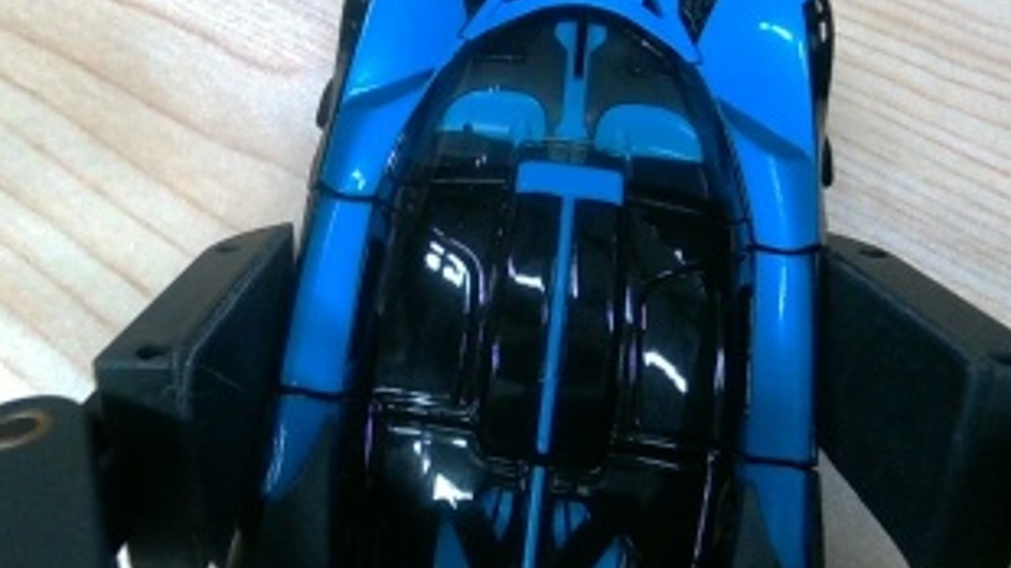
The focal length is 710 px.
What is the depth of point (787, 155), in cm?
8.0
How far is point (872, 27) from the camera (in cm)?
12.4
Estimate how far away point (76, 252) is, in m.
0.112
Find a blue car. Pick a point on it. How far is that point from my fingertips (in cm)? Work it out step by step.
Where the fingertips would meet: pixel (521, 282), depth ≈ 11.2 cm
Blue car: pixel (546, 448), depth ≈ 6.9 cm
Ahead = object depth - fingertip depth = 6.9 - 11.2 = -4.3 cm
Right of the fingertips ≈ -0.1 cm
Down from the fingertips ≈ 1.4 cm
Total distance = √(ahead² + right² + down²) = √((-4.3)² + (-0.1)² + 1.4²) = 4.5 cm
